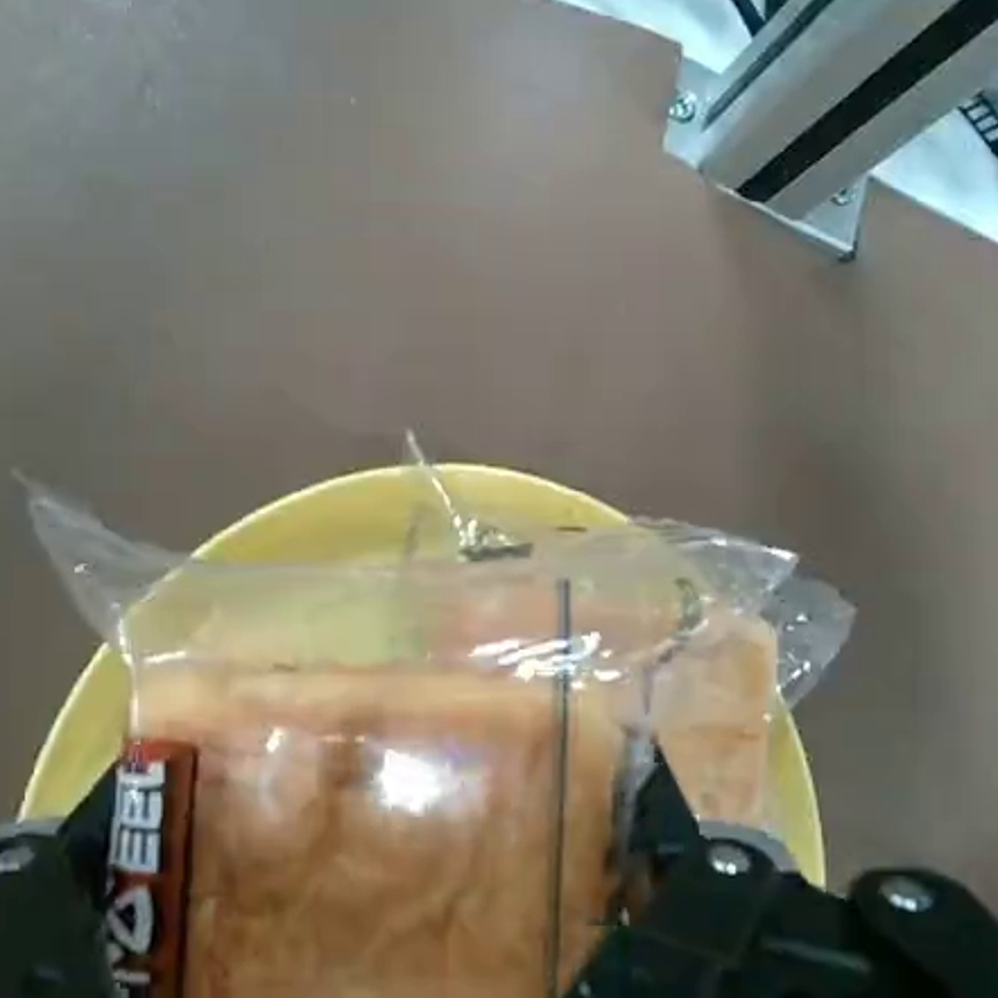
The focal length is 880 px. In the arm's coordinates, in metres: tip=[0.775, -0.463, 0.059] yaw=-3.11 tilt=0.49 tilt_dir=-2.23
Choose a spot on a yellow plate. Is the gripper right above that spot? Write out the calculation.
Yellow plate: at (342, 517)
Where the gripper would land: (403, 752)
Offset right in the image ~ -0.005 m
Offset up in the image ~ 0.048 m
Image right, in the arm's axes = (cos(yaw), sin(yaw)) = (cos(-3.11), sin(-3.11)) = (-1.000, -0.032)
Image up, in the arm's axes = (-sin(yaw), cos(yaw)) = (0.032, -1.000)
Move = offset right * image right + offset up * image up = -0.005 * (-1.000, -0.032) + 0.048 * (0.032, -1.000) = (0.007, -0.048) m
New position = tip + move = (0.775, -0.463) + (0.007, -0.048) = (0.782, -0.511) m
Length of the move = sqrt(0.007**2 + (-0.048)**2) = 0.049 m
Lined up (within 0.02 m)? 0.049 >= 0.02, so no
